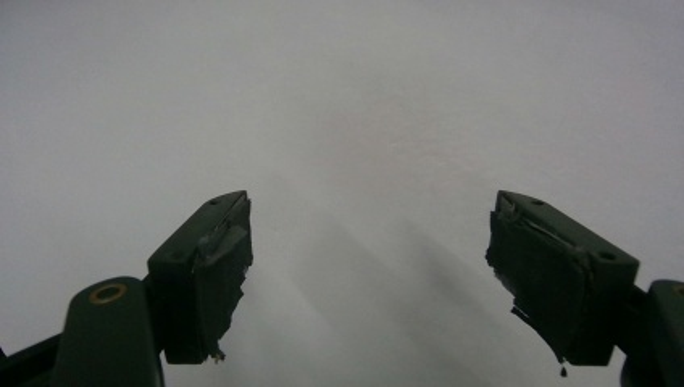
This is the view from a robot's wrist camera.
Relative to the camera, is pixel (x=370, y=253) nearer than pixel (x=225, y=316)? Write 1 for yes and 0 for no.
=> 0
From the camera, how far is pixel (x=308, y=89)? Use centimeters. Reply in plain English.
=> About 16.4 centimetres from the camera.
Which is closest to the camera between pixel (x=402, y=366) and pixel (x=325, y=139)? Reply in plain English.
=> Pixel (x=402, y=366), it seems.
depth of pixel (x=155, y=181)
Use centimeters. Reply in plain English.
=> That's 14.6 centimetres.
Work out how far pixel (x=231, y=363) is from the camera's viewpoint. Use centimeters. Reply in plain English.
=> Roughly 12.0 centimetres from the viewpoint.
